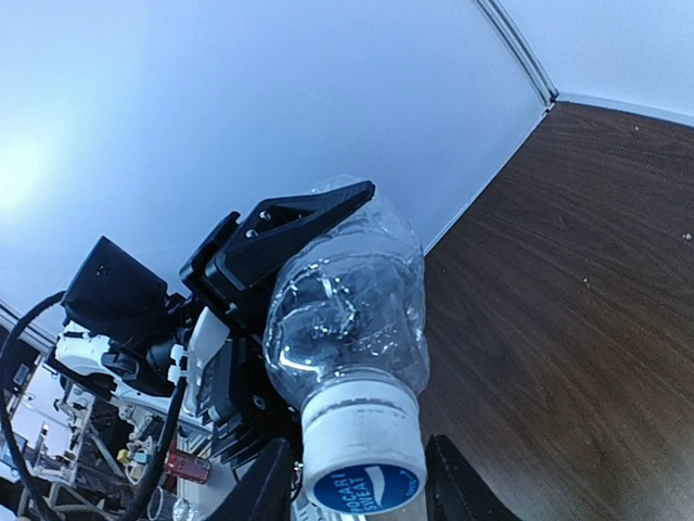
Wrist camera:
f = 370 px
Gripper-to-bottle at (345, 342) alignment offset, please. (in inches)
0.2 inches left; 0.8 inches up

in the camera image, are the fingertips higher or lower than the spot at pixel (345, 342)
lower

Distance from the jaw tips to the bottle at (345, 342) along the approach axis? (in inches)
1.1 inches

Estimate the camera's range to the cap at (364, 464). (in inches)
2.8 inches

